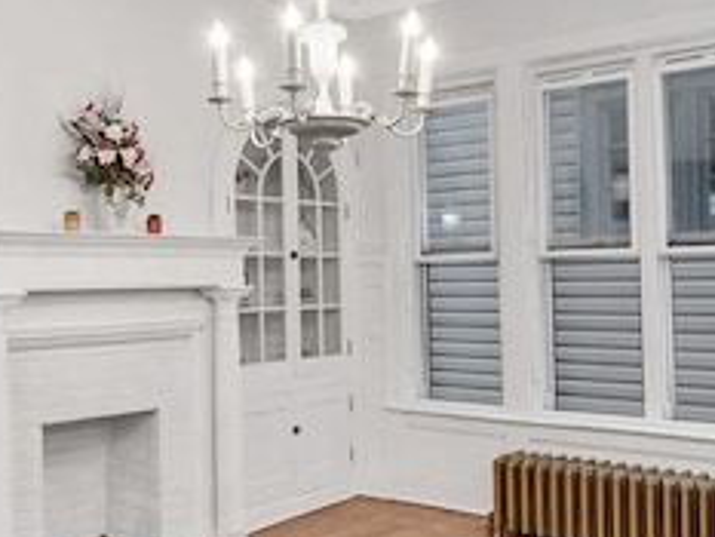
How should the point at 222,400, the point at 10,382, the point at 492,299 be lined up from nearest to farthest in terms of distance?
the point at 10,382
the point at 222,400
the point at 492,299

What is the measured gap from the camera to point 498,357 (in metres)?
5.99

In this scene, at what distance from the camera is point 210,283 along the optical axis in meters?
5.04

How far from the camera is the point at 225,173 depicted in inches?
214

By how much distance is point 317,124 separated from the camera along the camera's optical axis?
106 inches

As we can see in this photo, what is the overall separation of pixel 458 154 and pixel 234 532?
2665 millimetres

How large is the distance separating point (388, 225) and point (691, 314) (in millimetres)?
1899

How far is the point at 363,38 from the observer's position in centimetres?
636

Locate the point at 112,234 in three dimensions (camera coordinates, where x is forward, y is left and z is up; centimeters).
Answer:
(452, 117, 16)

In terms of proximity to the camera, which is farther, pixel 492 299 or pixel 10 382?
pixel 492 299

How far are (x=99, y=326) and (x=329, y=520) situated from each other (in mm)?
2032

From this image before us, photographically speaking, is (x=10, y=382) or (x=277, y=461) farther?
(x=277, y=461)

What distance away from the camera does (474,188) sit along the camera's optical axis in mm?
6078

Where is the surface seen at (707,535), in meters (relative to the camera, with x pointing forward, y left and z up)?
(4.88, -1.65, -1.28)

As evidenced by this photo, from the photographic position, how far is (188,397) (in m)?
5.04

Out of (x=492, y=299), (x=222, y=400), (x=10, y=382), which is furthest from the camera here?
(x=492, y=299)

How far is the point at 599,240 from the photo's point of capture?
566cm

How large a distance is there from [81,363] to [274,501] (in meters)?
1.72

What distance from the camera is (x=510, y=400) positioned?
5.83m

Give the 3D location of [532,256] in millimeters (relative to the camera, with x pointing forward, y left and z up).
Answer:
(5780, -983, 68)

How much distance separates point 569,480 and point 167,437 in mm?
2109

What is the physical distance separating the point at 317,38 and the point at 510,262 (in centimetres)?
322

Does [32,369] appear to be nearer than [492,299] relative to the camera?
Yes
